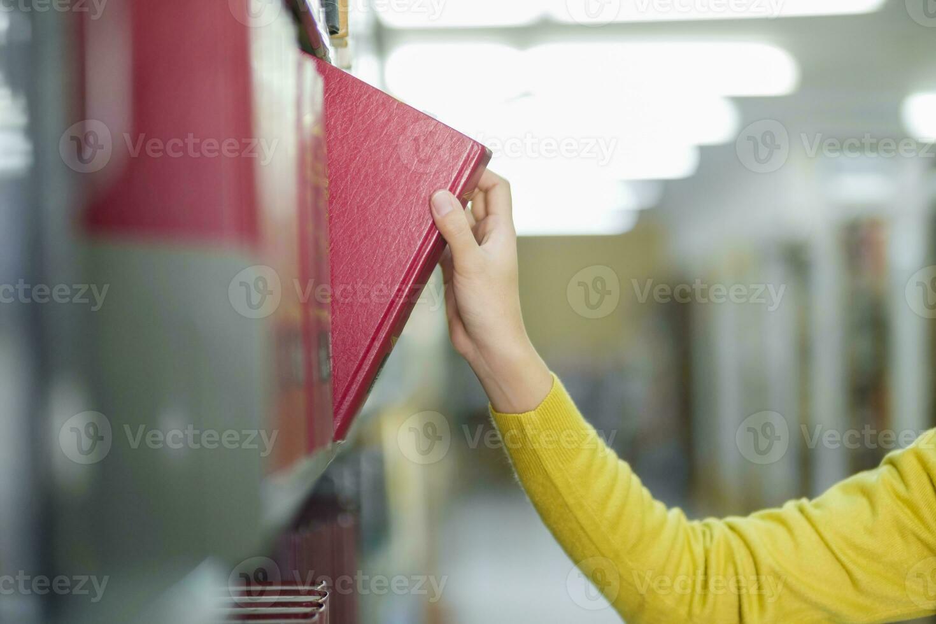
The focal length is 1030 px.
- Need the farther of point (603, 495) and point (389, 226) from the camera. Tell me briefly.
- That would be point (603, 495).
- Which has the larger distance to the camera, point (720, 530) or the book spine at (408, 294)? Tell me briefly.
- The farther one is point (720, 530).
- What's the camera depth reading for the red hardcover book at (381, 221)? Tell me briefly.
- I'd say 695 millimeters.
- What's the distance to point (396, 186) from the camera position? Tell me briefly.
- Approximately 696 millimeters.
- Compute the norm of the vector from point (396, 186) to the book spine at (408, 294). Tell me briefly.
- Looks like 73 millimeters.
